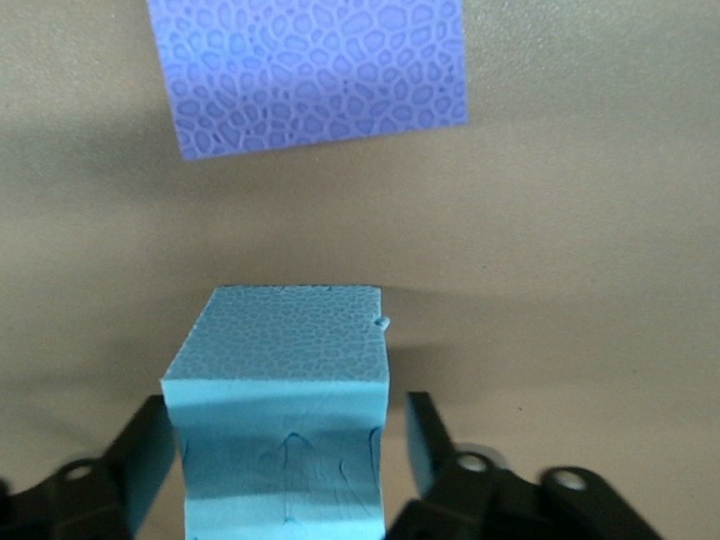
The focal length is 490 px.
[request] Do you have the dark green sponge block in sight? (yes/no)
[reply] no
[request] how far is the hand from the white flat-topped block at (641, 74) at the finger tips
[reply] I can't tell, because I don't see any white flat-topped block.
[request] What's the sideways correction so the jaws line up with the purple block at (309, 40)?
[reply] About 0.7 cm right, I think.
